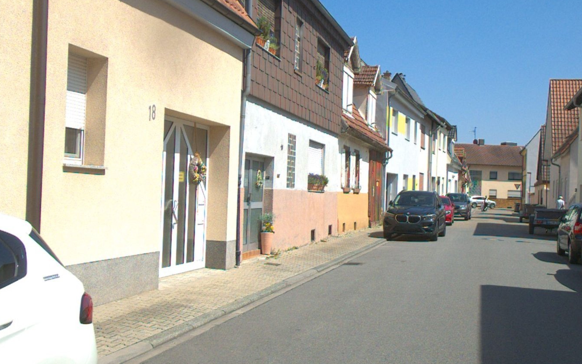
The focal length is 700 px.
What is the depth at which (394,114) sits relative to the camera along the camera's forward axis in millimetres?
34577

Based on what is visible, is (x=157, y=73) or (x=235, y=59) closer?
(x=157, y=73)

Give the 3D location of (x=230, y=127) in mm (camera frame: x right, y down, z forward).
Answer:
(-1100, -931, 12617)

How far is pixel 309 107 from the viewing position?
720 inches

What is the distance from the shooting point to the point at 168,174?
11258mm

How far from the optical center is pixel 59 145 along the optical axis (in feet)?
25.0

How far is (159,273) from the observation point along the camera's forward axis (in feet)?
34.8

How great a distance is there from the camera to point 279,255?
1555cm

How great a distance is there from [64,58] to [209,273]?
5.34 m

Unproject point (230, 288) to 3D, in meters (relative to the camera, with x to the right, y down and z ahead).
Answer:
(-0.91, 1.52, 10.54)

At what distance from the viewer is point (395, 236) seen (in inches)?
961

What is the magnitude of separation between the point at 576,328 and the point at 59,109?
641 cm

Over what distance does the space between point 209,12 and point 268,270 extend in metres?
4.64

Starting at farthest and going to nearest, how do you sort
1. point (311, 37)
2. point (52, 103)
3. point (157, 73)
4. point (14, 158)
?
point (311, 37), point (157, 73), point (52, 103), point (14, 158)

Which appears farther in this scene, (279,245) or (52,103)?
(279,245)

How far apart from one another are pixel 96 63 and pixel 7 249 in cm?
548

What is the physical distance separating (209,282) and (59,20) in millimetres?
4803

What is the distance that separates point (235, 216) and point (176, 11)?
13.2ft

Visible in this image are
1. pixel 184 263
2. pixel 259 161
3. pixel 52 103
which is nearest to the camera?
pixel 52 103

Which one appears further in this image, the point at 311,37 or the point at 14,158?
the point at 311,37

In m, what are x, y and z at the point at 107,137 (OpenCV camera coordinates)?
(-2.25, -0.52, 8.57)

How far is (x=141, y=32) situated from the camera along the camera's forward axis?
30.4 feet

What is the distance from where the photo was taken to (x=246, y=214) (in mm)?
14467
